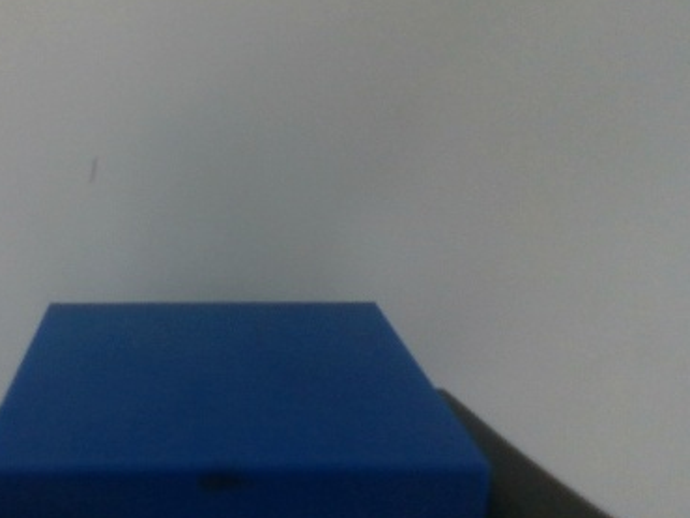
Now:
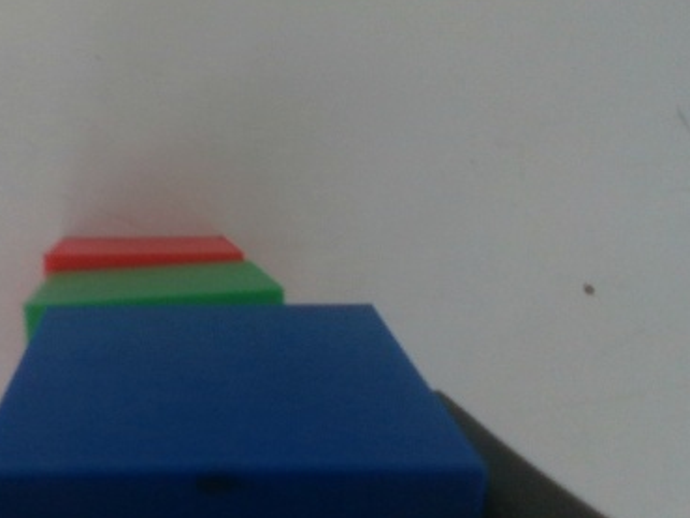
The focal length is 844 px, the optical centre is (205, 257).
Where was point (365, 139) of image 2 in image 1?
out of view
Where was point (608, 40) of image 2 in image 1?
out of view
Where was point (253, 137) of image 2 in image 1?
out of view
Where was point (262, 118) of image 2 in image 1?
out of view
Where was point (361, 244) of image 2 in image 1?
out of view
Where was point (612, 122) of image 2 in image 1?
out of view
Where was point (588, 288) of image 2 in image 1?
out of view
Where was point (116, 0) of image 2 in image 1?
out of view
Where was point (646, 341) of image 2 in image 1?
out of view
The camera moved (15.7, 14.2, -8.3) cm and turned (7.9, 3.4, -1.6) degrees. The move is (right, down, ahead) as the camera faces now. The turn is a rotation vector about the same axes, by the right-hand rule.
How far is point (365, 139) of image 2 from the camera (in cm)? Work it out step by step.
Same point in image 1: out of view, so can't triangulate
Depth ≈ 25.7 cm
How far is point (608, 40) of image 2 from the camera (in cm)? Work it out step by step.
Same point in image 1: out of view, so can't triangulate
Depth ≈ 26.0 cm
